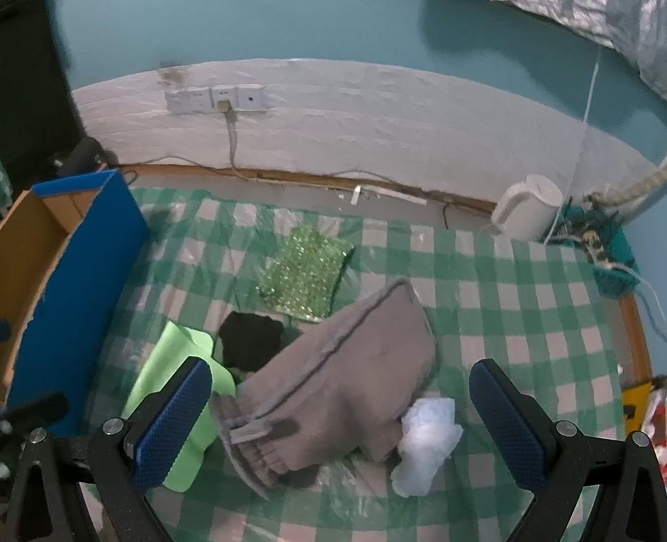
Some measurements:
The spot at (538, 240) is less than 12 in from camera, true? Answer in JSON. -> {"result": false}
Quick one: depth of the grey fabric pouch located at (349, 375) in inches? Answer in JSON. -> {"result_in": 9}
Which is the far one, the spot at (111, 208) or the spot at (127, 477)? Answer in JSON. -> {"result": "spot at (111, 208)"}
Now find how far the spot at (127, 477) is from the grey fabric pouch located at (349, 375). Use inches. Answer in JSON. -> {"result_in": 8}
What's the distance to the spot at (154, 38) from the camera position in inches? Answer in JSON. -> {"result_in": 23}
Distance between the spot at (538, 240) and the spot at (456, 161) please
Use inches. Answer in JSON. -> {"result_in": 13}
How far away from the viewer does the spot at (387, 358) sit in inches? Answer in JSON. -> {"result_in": 9}
